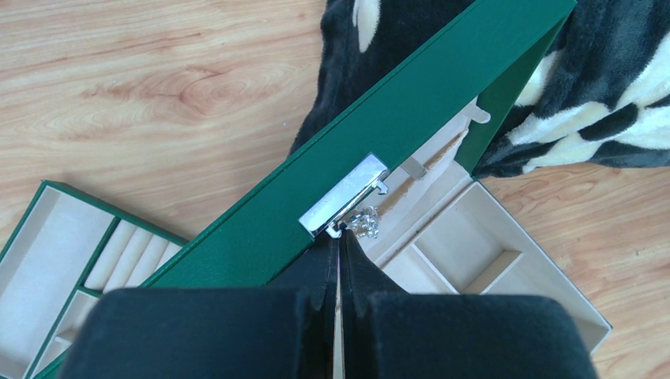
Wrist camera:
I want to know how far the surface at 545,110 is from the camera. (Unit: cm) Approximately 20.9 cm.
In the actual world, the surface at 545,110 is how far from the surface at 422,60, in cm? Approximately 12.4 cm.
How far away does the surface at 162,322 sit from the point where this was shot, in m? Approximately 0.032 m.
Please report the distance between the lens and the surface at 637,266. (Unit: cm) Approximately 35.3 cm.
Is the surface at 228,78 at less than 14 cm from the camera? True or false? False.
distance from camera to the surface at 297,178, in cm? Approximately 12.1 cm.
